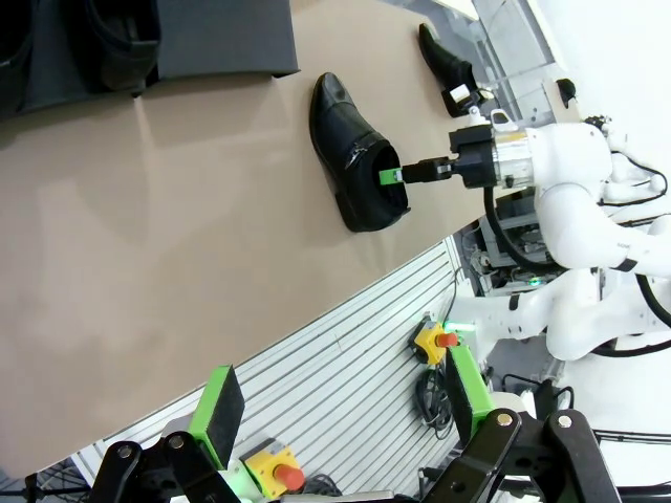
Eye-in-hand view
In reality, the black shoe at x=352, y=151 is 10.2 cm wide.
